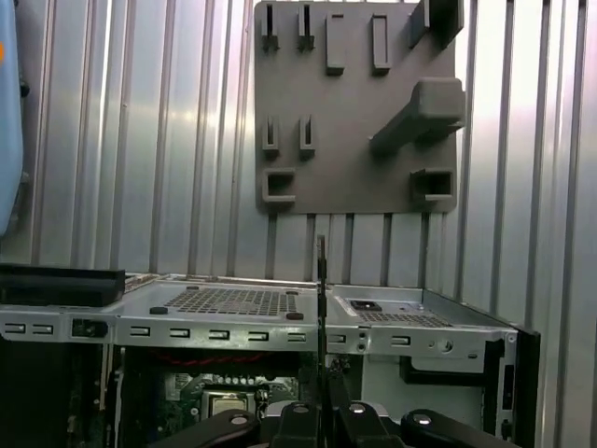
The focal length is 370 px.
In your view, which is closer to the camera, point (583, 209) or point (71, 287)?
point (71, 287)

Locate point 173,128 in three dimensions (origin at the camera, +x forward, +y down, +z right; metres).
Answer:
(0.372, -0.102, -0.125)

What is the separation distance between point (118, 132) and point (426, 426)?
37.6 cm

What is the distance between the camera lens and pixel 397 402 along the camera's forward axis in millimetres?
227

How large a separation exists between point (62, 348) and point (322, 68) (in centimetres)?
37.2

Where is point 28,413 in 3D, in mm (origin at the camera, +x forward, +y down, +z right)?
(323, 163, -237)

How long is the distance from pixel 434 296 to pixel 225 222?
0.215 metres

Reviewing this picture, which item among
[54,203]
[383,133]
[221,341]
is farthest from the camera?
[54,203]

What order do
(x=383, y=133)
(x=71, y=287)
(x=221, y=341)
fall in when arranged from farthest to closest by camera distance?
(x=383, y=133) → (x=71, y=287) → (x=221, y=341)

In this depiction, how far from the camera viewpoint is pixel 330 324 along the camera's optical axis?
0.214m

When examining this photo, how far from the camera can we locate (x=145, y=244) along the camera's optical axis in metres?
0.370

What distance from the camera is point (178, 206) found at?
1.220ft

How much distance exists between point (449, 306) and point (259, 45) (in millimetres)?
307

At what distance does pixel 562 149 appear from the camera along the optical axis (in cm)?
38.8

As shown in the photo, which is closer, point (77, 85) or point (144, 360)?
point (144, 360)

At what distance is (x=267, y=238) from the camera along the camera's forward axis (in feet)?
1.236

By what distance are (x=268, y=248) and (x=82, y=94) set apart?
243 millimetres

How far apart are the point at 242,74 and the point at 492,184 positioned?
0.283 meters

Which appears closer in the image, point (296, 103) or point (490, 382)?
point (490, 382)

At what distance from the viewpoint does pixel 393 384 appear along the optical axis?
8.91 inches

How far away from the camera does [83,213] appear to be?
368mm

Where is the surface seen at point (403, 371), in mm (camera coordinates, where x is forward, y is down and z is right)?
(222, 86, 64)

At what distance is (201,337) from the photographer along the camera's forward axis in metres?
0.208
